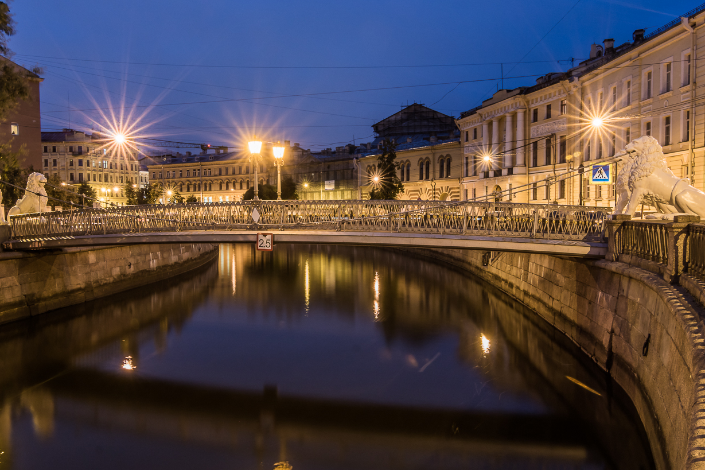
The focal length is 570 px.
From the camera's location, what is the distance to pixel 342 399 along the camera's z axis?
12708mm

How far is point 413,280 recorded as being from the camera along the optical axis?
103 ft

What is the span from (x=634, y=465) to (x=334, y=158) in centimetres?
6654

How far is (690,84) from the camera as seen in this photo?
74.1ft

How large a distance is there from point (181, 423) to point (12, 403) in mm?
4188

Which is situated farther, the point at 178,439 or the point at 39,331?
the point at 39,331

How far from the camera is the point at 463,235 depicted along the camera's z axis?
14219 millimetres

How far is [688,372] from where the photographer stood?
6.54 metres

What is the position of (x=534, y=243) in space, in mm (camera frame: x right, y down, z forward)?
(4252, 190, 13345)

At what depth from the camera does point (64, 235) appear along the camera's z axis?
1884cm

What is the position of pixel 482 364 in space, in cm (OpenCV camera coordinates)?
(348, 344, 1517)

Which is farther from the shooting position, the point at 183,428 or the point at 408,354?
the point at 408,354

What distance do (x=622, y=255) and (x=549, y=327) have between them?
6.22 m

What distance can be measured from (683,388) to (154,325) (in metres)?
17.5

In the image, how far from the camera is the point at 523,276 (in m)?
21.9

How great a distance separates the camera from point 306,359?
16.1 m

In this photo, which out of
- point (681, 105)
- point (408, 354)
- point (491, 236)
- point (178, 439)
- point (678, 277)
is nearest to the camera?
point (678, 277)

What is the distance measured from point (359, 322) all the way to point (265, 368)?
6183 millimetres

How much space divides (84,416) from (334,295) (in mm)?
15667

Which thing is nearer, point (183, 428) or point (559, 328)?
point (183, 428)

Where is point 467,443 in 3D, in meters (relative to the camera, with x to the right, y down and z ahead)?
(2.08, 3.78, 10.26)

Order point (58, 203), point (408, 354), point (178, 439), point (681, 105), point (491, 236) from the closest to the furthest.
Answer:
point (178, 439) < point (491, 236) < point (408, 354) < point (681, 105) < point (58, 203)

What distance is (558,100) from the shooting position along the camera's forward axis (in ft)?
115
